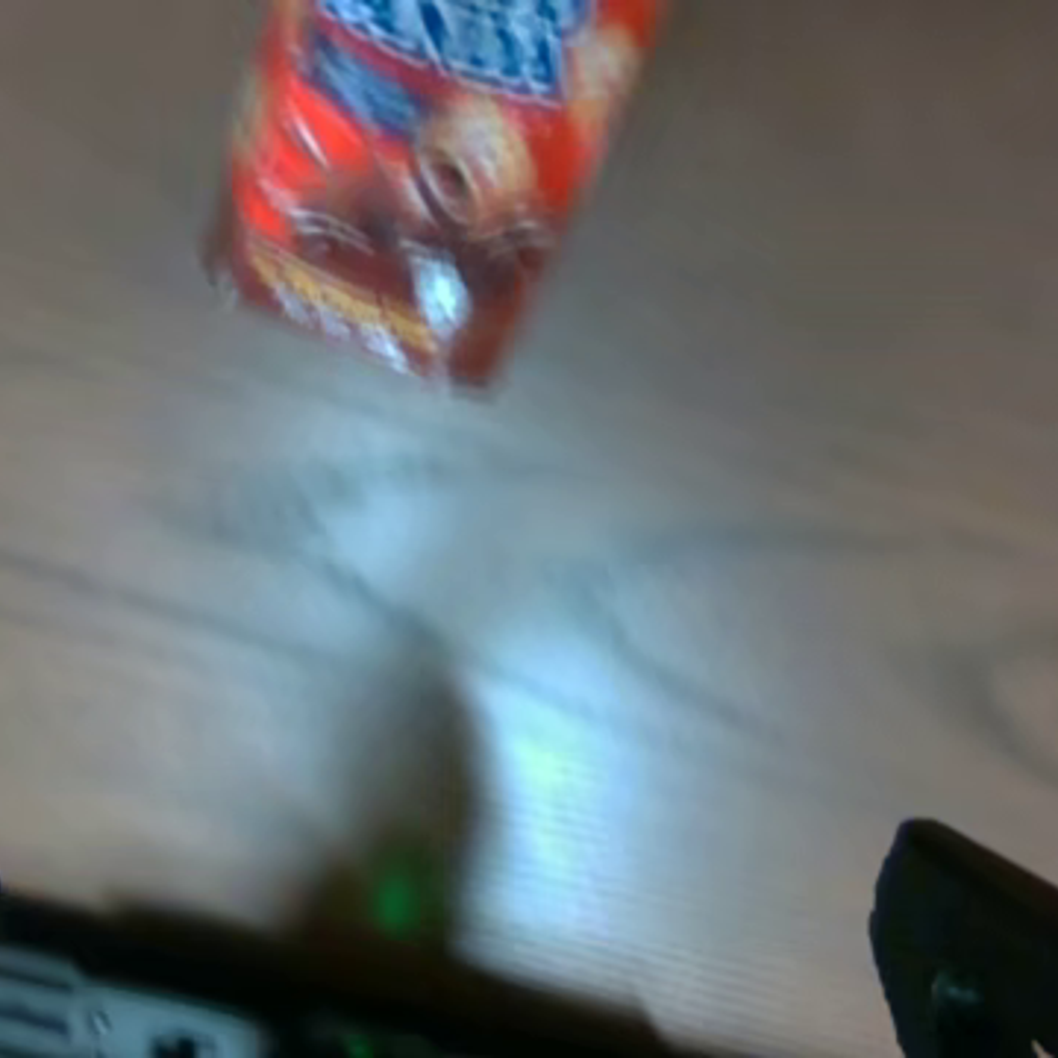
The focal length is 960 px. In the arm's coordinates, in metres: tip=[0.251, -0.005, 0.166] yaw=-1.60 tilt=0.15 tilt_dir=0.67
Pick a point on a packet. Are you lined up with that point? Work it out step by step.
Packet: at (430, 107)
Where the gripper would land: (489, 440)
Gap right in the image ≈ -0.013 m
Gap up in the image ≈ 0.081 m
Image right, in the arm's axes = (cos(yaw), sin(yaw)) = (cos(-1.60), sin(-1.60)) = (-0.029, -1.000)
Image up, in the arm's axes = (-sin(yaw), cos(yaw)) = (1.000, -0.029)
Move = gap right × image right + gap up × image up = -0.013 × (-0.029, -1.000) + 0.081 × (1.000, -0.029) = (0.081, 0.011) m
New position = tip + move = (0.251, -0.005) + (0.081, 0.011) = (0.332, 0.006) m
Length of the move = √(0.081² + 0.011²) = 0.082 m
Lined up (within 0.02 m)? 0.082 ≥ 0.02, so no
